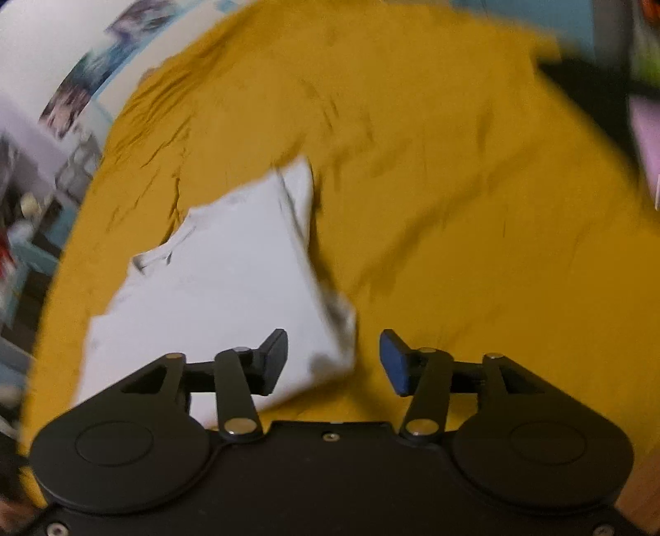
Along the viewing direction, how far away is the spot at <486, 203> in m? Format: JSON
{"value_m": 0.200}
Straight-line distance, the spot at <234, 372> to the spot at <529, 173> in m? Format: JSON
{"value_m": 0.233}
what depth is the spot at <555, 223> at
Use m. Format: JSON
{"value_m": 0.161}
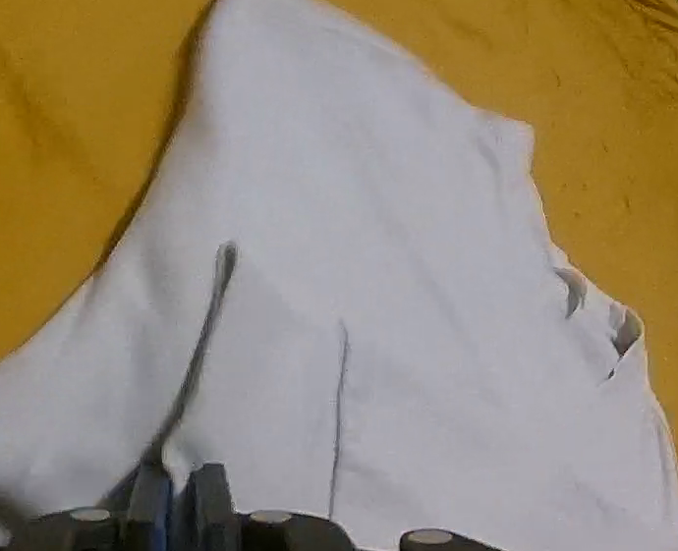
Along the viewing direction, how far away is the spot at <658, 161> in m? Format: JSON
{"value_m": 1.150}
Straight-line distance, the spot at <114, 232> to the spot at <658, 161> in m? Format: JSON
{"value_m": 1.143}
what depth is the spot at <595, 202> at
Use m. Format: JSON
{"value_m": 0.661}
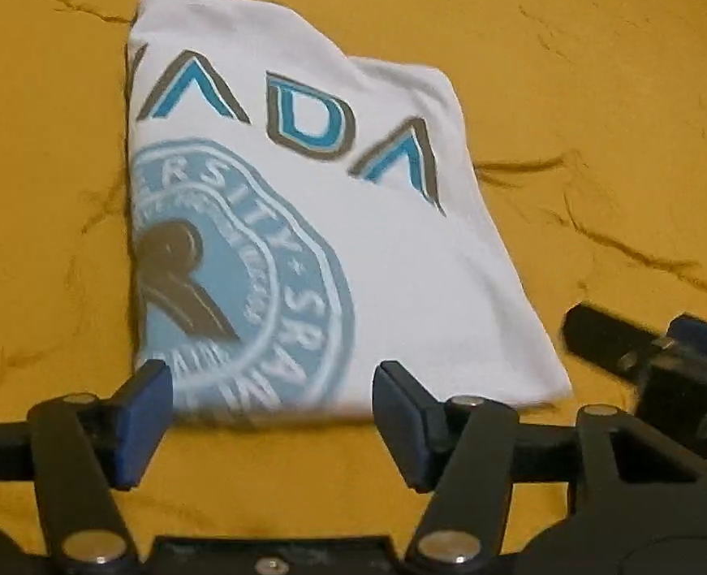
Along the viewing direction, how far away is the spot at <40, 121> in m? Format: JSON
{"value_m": 0.361}
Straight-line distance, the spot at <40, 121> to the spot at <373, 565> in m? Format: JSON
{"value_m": 0.390}
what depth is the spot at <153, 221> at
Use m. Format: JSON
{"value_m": 0.331}
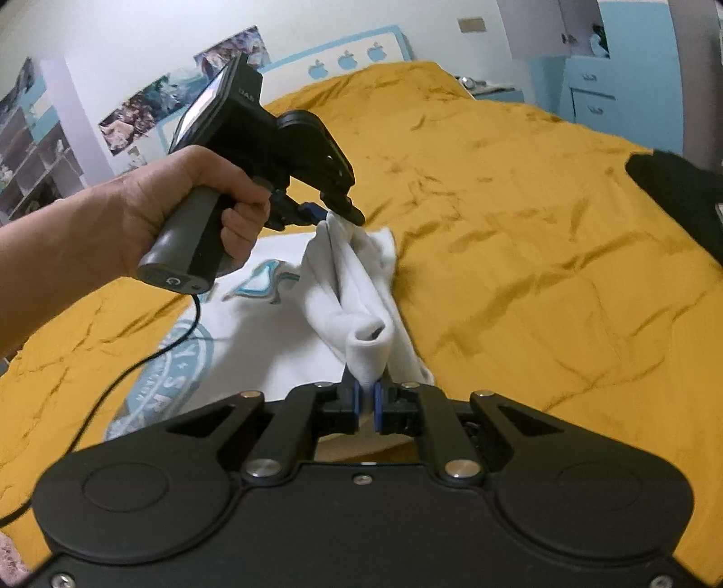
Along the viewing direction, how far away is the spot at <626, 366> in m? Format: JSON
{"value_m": 0.147}
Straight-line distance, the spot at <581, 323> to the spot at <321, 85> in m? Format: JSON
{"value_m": 1.591}
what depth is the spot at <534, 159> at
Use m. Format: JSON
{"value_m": 0.411}
